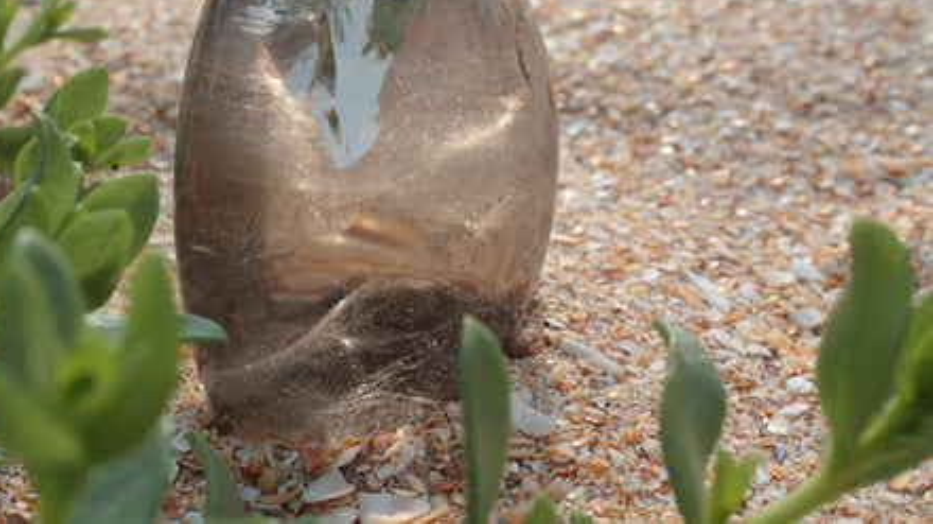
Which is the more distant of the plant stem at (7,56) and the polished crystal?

plant stem

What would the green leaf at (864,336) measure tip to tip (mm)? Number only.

23

